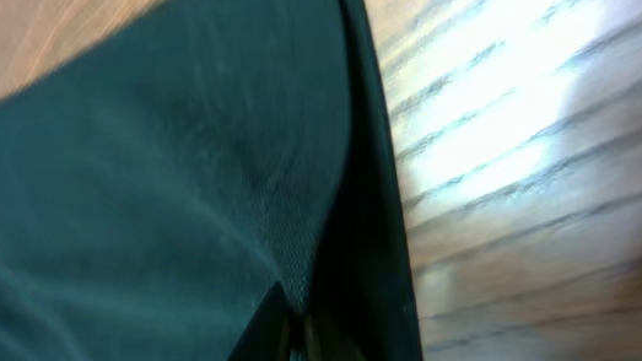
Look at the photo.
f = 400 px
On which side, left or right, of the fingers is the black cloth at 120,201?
left

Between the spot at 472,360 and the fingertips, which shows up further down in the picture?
The spot at 472,360.

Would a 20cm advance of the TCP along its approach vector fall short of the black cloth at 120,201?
No.

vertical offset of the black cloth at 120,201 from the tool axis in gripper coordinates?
Down by 2.7cm.

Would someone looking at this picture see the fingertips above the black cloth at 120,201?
No.

